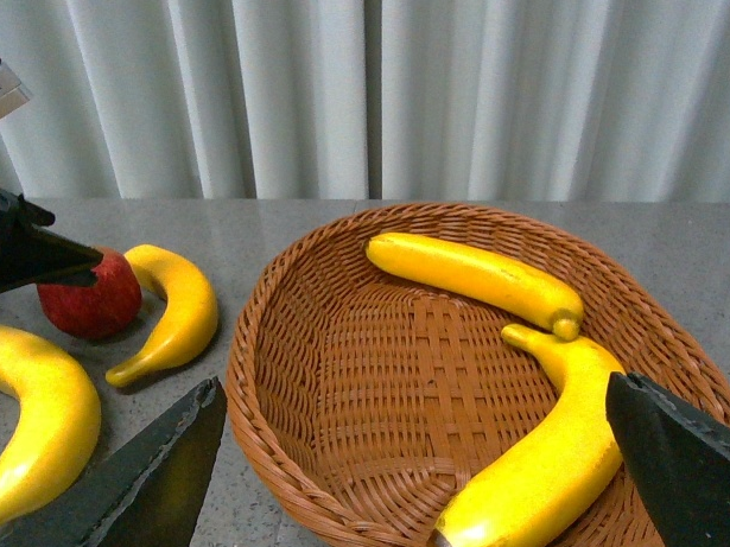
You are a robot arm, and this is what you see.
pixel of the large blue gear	not visible
depth difference (the point at x=513, y=182 farther than the point at x=321, y=31)	4.0 in
the point at x=211, y=513/the wicker basket at x=281, y=466 farther from lens	the point at x=211, y=513
